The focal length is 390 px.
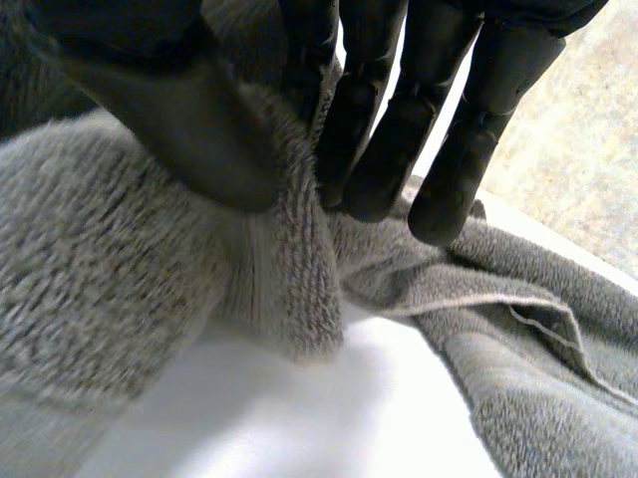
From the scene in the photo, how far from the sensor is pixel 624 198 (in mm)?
551

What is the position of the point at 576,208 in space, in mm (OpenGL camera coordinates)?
(405, 42, -603)

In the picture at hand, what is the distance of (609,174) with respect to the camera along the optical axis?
56.9 cm

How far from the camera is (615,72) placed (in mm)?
573

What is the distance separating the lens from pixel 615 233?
1.826ft

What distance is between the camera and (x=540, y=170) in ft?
2.15

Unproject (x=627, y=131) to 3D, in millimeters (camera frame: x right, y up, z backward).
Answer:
(444, 148, -554)

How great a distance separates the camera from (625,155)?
0.55m

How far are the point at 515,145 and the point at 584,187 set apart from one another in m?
0.14

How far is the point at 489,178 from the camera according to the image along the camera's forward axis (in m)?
0.74

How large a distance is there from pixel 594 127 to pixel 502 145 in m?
0.15

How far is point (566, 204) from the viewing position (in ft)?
2.02

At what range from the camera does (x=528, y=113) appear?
0.68 m

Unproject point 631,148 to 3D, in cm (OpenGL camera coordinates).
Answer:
(44.6, 12.3, -54.9)
